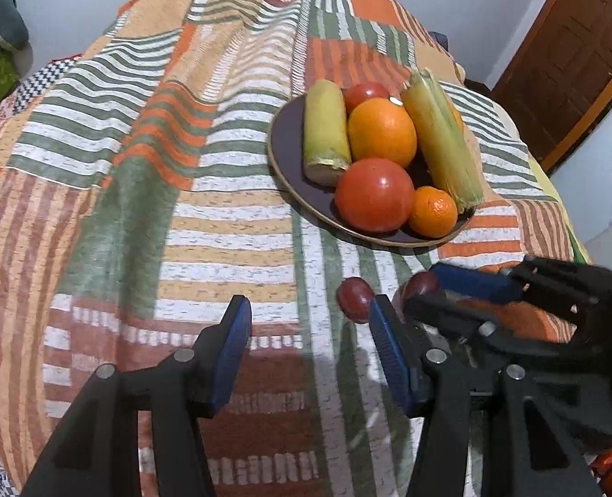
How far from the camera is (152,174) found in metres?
0.169

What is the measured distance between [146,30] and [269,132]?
1.074ft

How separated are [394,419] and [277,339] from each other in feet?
0.265

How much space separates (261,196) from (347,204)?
6.7 cm

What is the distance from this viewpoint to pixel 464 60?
1429 mm

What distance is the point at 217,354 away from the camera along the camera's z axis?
0.261ft

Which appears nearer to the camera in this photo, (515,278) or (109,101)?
(515,278)

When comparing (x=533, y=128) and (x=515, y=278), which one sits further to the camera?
(x=533, y=128)

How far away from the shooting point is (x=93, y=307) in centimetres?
12.7

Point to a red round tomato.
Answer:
(366, 93)

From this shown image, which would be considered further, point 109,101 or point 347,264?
point 109,101

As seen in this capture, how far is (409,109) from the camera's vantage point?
182 millimetres

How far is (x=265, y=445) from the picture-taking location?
118mm

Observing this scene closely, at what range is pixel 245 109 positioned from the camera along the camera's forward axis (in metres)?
0.227

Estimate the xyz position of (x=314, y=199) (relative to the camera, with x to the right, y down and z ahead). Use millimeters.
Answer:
(6, -33, 188)

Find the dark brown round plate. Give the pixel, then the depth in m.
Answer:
(286,150), 0.205 m

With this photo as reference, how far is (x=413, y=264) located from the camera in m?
0.184

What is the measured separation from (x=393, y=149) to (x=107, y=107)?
26.9 centimetres

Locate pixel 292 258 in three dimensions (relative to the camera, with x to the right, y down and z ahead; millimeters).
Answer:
(-8, 7, 177)
